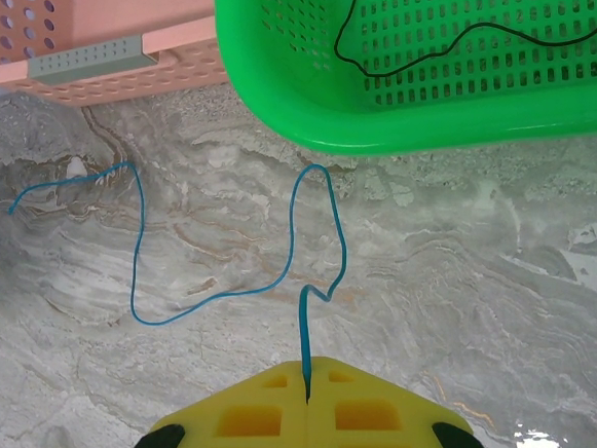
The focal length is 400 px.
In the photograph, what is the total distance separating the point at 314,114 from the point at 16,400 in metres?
0.348

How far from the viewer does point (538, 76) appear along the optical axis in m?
0.219

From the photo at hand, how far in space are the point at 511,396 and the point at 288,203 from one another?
17.0 centimetres

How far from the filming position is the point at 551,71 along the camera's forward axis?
8.49 inches

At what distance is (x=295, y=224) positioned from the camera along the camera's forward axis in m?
0.260

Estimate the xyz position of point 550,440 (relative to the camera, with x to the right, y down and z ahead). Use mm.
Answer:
(133, 114, 208)

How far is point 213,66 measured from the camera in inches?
9.60

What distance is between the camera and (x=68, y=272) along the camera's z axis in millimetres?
319

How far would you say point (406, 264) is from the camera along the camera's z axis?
0.237 m

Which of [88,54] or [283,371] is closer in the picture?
[283,371]

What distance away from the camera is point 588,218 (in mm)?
208

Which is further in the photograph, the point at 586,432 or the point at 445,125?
the point at 586,432

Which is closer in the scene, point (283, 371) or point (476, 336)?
point (283, 371)

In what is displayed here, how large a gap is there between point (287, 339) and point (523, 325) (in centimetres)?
13.8

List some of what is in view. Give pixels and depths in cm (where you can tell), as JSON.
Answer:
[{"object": "thin blue cable", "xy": [137, 250]}, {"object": "black cable", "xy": [469, 28]}, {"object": "green basket", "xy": [435, 119], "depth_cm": 14.4}]

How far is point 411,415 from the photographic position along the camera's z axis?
0.212 feet

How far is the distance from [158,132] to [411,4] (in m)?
0.192

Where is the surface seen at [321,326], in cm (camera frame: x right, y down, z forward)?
(1.4, 6.4, 25.1)
